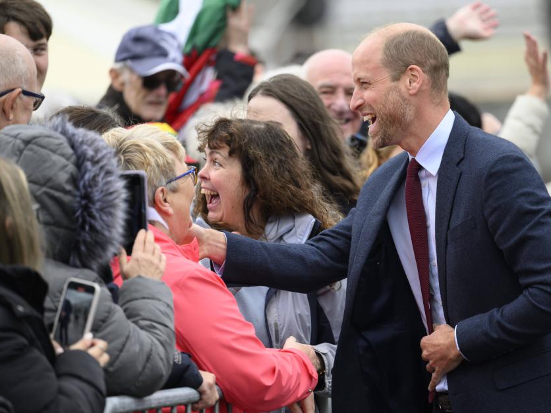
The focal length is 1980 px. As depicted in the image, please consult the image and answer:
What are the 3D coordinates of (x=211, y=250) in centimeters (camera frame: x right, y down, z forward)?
(-27, 18, 826)

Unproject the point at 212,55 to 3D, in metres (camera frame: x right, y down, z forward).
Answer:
(-0.42, -1.01, 13.25)

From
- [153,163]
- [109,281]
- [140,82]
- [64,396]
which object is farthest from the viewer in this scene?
[140,82]

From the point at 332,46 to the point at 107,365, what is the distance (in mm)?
29829

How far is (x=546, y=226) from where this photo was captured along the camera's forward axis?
22.7 feet

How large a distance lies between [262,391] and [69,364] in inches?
73.1

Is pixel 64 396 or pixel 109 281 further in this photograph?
pixel 109 281

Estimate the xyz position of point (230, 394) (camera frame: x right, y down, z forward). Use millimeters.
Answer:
(-155, 644, 6774)

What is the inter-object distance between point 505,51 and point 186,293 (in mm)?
33749

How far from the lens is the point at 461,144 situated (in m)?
7.58

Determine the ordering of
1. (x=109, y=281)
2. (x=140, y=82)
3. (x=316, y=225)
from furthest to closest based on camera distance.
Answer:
1. (x=140, y=82)
2. (x=316, y=225)
3. (x=109, y=281)

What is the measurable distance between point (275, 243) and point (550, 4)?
2663 centimetres

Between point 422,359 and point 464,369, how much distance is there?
51 cm

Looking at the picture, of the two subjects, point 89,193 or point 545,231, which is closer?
point 89,193

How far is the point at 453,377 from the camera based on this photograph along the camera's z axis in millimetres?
7337

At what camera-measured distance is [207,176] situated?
8.67 meters

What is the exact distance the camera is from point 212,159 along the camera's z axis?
28.5 feet

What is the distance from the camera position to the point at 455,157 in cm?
751

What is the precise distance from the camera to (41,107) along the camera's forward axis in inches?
441

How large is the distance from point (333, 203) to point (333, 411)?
181 cm

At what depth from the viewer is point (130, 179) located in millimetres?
6123

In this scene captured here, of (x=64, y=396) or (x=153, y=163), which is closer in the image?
(x=64, y=396)

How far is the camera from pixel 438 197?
7470mm
